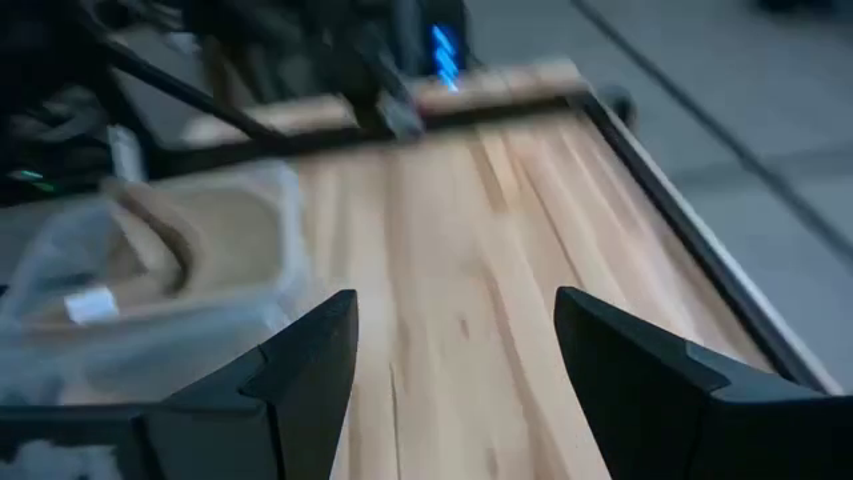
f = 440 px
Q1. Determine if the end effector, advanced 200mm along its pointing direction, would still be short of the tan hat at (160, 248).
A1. yes

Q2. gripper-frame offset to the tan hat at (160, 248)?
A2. left: 275mm, down: 105mm and forward: 305mm

